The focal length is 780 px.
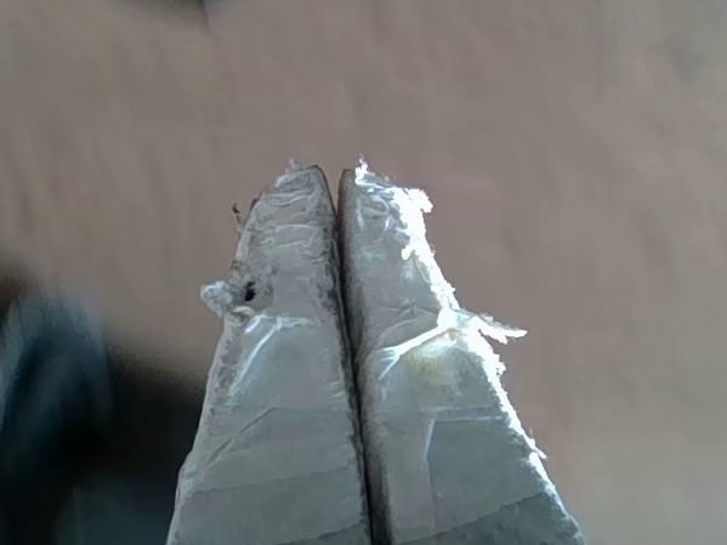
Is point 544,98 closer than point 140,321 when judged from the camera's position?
Yes

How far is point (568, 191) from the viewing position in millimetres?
440

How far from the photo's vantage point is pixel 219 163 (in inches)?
18.04

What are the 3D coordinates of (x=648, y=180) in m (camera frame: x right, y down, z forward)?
(0.147, -0.049, 0.430)

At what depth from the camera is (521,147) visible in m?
0.426

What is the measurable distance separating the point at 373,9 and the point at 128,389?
35.5cm

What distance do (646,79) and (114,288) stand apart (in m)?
0.357

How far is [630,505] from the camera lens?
0.595 m

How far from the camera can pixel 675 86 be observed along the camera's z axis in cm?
39.5

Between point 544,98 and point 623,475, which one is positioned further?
point 623,475

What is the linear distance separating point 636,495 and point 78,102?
0.465 m

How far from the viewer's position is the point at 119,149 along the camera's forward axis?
46.1 centimetres

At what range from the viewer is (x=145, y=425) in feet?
1.956

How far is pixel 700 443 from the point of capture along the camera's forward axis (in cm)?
54.6

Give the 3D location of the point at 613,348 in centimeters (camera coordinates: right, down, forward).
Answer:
(15.1, 4.7, 50.5)

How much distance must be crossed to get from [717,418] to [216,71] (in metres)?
0.381

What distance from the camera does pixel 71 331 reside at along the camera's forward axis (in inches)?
20.92

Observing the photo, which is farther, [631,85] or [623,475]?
[623,475]

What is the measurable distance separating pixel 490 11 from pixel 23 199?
12.56 inches

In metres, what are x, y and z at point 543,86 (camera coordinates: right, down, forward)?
(0.089, -0.094, 0.404)

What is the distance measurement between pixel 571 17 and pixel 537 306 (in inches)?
7.12
